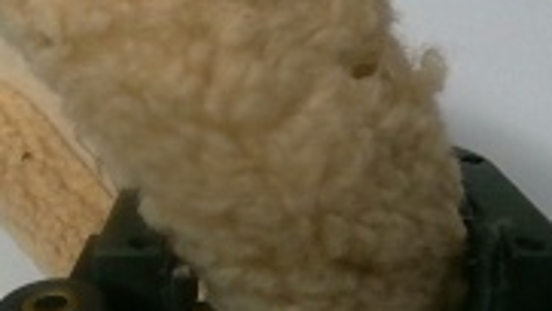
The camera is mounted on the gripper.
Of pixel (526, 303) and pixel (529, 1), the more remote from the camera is pixel (529, 1).
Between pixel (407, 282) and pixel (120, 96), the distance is 40 mm.
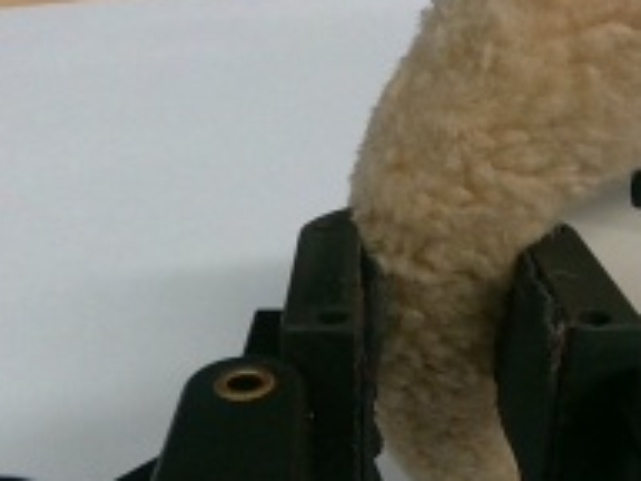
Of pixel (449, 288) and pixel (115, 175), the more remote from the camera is pixel (115, 175).
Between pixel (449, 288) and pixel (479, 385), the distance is 15 mm.
